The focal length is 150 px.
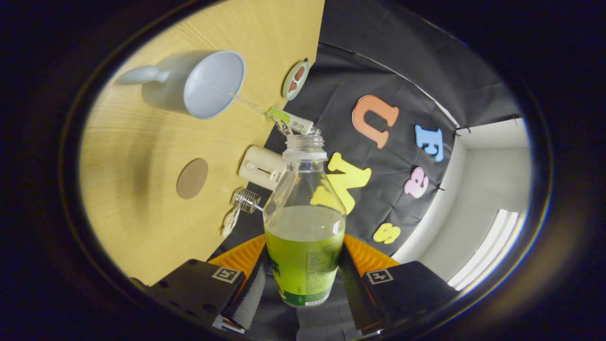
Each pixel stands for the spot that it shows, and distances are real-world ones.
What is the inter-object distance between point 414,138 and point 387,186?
0.438m

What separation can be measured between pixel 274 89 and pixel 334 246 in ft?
1.903

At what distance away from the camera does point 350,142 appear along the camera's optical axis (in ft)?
2.716

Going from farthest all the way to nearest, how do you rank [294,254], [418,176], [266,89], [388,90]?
[418,176], [388,90], [266,89], [294,254]

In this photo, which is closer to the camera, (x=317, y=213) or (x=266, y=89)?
(x=317, y=213)

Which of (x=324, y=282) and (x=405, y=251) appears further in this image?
(x=405, y=251)

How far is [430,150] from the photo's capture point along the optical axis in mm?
869

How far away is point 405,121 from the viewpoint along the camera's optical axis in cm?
80.2

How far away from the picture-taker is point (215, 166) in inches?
15.39

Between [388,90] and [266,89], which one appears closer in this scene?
[266,89]

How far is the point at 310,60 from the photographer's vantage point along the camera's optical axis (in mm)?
587

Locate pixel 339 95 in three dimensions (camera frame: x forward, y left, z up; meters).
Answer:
(0.732, -0.177, 0.496)

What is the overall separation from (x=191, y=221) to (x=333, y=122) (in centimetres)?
82.4

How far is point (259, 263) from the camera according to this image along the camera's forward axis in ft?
0.277

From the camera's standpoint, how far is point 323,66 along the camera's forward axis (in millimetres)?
662

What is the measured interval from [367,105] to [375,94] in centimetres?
11.7

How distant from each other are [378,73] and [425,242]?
195.9 cm

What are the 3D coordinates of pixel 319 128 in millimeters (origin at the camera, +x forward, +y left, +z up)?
(789, -65, 278)

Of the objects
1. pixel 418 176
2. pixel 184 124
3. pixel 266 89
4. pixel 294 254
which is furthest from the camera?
pixel 418 176

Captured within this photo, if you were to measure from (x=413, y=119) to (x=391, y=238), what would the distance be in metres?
1.095

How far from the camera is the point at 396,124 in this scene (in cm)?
80.7

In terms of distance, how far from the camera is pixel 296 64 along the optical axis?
460 millimetres

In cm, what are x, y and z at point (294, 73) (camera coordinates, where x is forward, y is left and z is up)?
(45.8, 5.0, 44.0)
